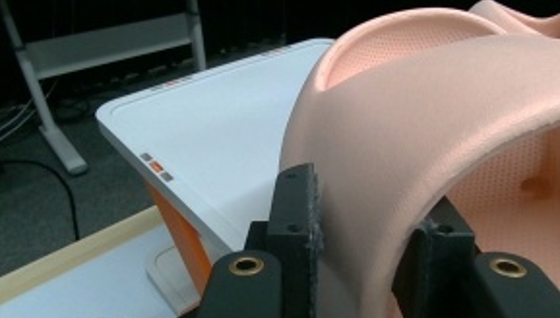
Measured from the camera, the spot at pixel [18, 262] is 52.4 inches away.
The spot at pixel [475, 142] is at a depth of 2.9 inches.
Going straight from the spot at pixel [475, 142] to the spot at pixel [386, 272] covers 1.2 inches.
